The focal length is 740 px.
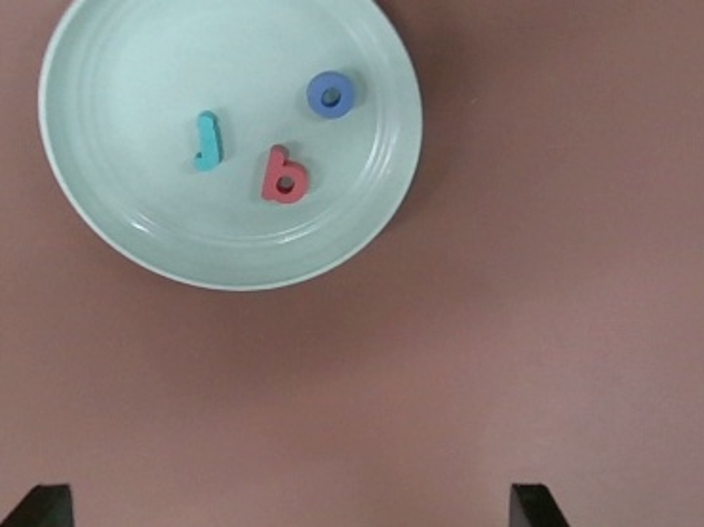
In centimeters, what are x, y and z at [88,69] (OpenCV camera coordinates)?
(-13.7, -10.1, 37.5)

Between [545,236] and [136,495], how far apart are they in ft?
1.149

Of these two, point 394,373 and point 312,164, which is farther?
point 394,373

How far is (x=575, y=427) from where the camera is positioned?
1.790 ft

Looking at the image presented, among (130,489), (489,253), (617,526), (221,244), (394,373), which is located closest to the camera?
(221,244)

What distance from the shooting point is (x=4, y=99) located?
387mm

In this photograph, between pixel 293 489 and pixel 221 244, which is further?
pixel 293 489

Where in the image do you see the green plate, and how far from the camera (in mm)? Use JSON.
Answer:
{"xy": [147, 63], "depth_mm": 380}

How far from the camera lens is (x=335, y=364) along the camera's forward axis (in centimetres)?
49.9

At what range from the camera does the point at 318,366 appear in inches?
19.64

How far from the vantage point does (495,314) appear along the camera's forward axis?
486 millimetres

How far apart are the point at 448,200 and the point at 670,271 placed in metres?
0.159

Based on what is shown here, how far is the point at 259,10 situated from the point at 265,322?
0.199 meters

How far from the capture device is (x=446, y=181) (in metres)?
0.432

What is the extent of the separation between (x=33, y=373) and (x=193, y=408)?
107mm

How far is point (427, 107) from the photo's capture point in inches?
16.01

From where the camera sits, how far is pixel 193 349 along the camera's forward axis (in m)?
0.484

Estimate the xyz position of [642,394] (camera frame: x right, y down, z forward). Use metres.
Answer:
(0.207, 0.093, 0.533)
